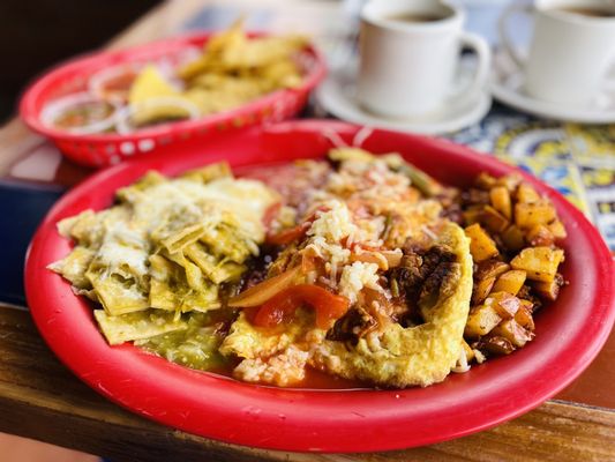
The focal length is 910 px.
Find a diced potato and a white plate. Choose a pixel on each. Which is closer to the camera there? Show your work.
Diced potato: at (539, 262), depth ≈ 48.2 cm
White plate: at (427, 124), depth ≈ 67.7 cm
Comparison: 48.2 < 67.7
Closer: diced potato
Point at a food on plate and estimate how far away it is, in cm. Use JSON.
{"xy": [320, 270], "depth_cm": 47.0}
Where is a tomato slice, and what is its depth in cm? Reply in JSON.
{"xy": [298, 299], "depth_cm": 46.6}
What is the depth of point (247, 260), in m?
0.515
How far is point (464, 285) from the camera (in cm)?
46.1
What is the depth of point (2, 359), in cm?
47.2
